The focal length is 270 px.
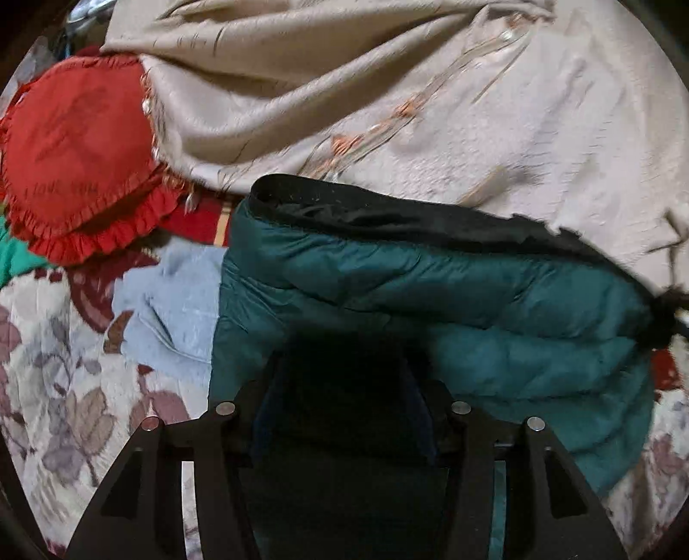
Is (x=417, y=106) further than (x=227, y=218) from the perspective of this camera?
No

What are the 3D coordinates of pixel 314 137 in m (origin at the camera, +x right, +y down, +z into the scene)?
(-0.035, -0.178, 0.274)

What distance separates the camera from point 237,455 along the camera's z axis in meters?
0.063

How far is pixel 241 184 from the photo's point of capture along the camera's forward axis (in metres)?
0.260

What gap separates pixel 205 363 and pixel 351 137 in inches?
10.46

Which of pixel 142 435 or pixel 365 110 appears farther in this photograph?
pixel 365 110

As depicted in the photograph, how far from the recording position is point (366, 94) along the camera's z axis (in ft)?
0.832

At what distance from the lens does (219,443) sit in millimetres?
60

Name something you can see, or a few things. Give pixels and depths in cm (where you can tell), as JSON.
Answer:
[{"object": "beige embroidered cover", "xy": [431, 108], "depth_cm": 23.1}, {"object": "red frilled cushion", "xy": [73, 160]}, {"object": "dark green quilted jacket", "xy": [495, 310]}, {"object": "light blue cloth", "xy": [172, 310], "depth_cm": 21.0}, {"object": "floral blanket", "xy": [52, 388]}]

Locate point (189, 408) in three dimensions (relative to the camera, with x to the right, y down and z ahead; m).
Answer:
(-0.132, 0.101, 0.181)

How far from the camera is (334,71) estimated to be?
8.37 inches

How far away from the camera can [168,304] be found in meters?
0.211

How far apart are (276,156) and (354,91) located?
120 mm

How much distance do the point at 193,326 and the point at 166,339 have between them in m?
0.029

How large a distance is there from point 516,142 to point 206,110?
1.182 feet

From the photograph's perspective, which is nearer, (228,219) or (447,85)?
(447,85)

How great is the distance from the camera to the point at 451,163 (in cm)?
24.1

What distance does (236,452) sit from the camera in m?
0.063
